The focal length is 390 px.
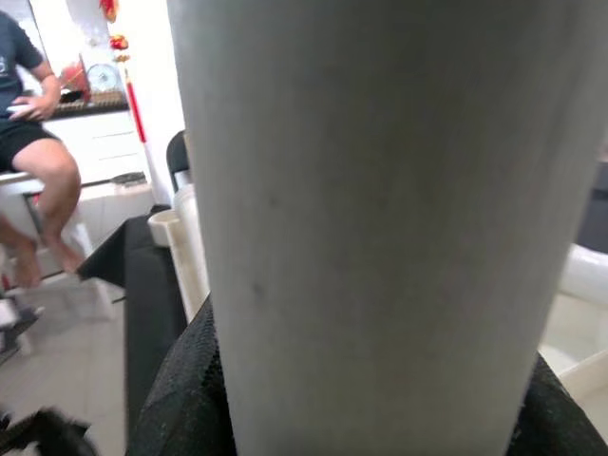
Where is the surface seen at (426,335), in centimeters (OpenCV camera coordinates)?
(1.7, 1.6, 5.4)

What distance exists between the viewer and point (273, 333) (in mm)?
58

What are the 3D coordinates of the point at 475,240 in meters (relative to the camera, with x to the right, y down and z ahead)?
(0.022, 0.002, 0.049)

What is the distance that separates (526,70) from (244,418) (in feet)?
0.206

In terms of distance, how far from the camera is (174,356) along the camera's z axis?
69mm

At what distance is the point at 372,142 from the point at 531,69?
0.065 ft

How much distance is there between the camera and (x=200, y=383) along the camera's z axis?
0.206 feet

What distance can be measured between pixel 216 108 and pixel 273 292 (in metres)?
0.026

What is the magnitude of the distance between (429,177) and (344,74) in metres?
0.016

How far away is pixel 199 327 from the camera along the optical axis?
7.3 cm

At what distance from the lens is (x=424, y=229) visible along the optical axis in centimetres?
4.9

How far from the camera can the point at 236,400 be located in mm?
62

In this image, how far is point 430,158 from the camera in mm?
46

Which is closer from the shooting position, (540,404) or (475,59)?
(475,59)

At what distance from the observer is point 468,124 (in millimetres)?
45

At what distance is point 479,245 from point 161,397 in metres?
0.053

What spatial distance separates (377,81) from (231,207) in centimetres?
2.5

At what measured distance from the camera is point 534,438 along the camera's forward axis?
62 mm

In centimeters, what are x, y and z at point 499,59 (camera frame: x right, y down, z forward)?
(2.2, -1.9, 4.4)

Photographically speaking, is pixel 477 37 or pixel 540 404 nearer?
pixel 477 37
